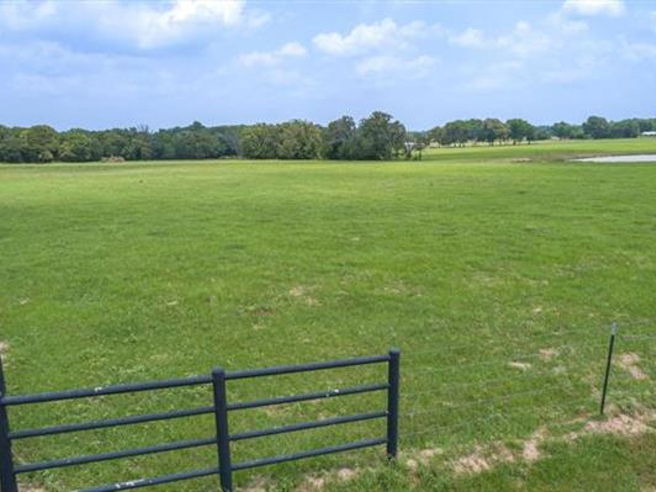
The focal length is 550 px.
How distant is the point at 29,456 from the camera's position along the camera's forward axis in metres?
6.15

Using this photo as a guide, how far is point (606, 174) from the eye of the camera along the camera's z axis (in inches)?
1709

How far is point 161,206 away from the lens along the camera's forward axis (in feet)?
92.8

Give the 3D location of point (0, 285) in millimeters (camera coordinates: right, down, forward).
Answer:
(-7869, 953, 13296)

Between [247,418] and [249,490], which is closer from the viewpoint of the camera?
[249,490]

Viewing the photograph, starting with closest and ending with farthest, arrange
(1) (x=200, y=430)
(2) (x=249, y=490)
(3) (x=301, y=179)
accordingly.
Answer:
(2) (x=249, y=490) < (1) (x=200, y=430) < (3) (x=301, y=179)

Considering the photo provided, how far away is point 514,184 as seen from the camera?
36546mm

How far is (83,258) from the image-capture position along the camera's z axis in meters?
16.2

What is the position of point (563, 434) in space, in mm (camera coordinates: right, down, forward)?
(2755, 2201, 6439)

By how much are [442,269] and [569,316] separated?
13.5ft

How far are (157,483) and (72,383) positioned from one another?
404 cm

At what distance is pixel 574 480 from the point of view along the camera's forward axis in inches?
220

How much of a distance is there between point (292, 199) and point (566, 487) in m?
26.1

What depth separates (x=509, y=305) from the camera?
11.4 meters

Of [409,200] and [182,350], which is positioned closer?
[182,350]

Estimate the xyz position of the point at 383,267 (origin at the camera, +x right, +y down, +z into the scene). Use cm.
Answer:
(145, 58, 1454)

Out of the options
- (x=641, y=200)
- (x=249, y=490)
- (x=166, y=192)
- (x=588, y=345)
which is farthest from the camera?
(x=166, y=192)

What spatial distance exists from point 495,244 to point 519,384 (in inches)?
394

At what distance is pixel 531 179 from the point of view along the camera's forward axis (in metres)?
40.2

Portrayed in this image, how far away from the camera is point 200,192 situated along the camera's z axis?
35.8 m

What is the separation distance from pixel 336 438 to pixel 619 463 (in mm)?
3069

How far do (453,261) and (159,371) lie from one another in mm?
9069
